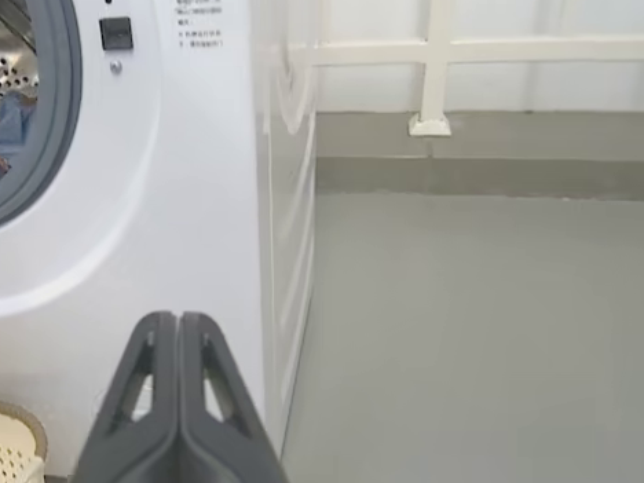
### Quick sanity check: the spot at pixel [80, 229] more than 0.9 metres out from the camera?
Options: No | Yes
No

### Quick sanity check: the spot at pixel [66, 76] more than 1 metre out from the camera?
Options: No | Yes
No

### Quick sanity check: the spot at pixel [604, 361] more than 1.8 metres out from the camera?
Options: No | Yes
No

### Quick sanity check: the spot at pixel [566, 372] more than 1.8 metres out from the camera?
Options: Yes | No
No

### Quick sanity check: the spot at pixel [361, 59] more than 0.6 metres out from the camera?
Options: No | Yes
Yes

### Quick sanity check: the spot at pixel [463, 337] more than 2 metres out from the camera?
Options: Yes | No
No

